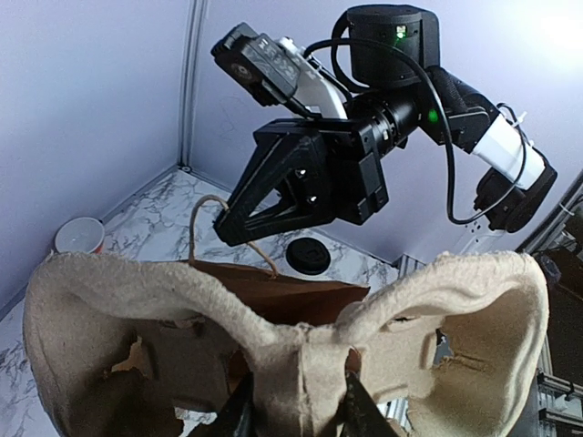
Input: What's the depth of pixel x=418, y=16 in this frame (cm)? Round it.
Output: Close to 18 centimeters.
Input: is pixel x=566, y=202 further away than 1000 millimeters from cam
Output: no
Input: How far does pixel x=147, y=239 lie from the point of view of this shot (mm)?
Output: Maybe 662 millimeters.
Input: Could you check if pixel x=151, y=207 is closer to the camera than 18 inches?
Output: no
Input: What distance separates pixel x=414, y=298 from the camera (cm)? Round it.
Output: The camera is 7 centimeters from pixel x=414, y=298.
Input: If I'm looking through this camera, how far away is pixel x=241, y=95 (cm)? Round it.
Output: Approximately 74 centimeters.
